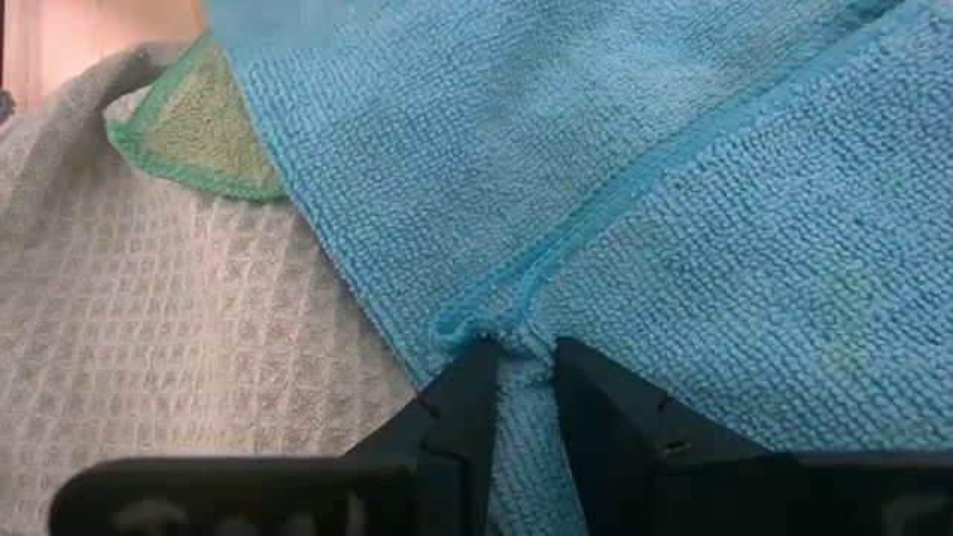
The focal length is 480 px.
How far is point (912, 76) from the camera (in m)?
0.11
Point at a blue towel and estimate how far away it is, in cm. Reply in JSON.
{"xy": [641, 177], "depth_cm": 11.3}
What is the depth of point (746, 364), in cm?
9.5
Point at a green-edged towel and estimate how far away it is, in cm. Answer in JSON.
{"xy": [186, 140], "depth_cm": 13.6}
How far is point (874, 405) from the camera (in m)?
0.09
